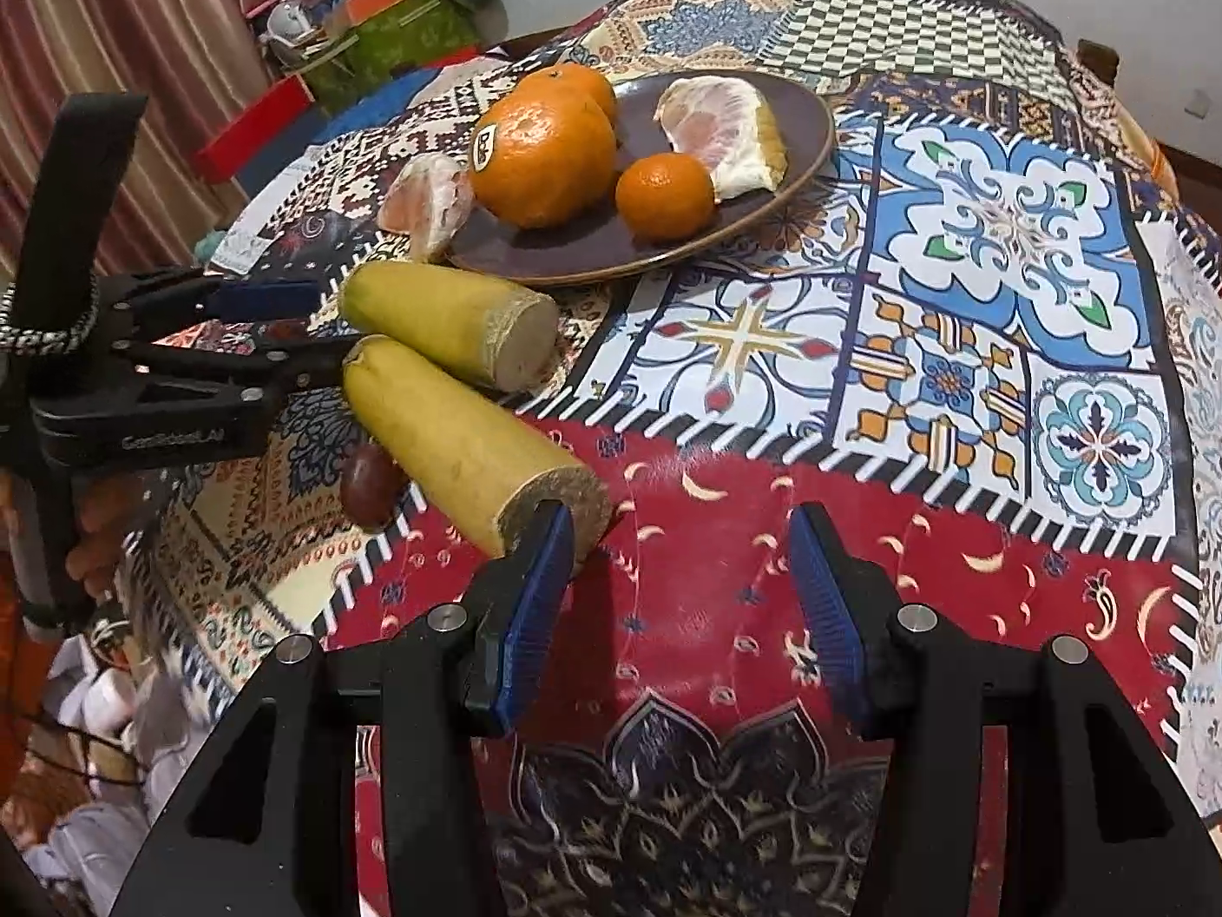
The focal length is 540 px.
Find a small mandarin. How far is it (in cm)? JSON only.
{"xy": [665, 196], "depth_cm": 18.5}
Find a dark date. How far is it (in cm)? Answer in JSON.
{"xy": [367, 479], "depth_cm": 14.9}
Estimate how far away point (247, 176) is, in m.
0.786
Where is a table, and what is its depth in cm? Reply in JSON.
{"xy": [996, 297], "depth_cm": 17.7}
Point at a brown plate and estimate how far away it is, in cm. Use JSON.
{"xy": [809, 132], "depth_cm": 21.2}
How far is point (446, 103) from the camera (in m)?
0.352
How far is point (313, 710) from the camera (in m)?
0.052
